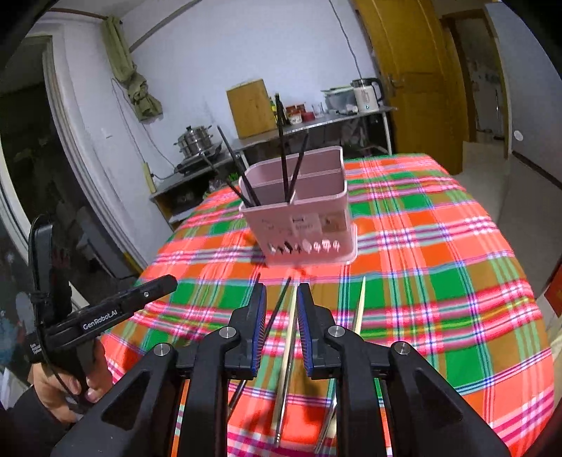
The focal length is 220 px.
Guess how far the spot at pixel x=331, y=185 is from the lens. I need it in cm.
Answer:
I'd say 28.0 cm.
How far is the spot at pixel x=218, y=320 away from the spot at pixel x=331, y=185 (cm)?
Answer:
Straight line: 24.7 cm.
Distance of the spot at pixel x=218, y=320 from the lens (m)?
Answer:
I'd estimate 0.289 m.
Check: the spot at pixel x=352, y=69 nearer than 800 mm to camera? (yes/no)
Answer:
No.
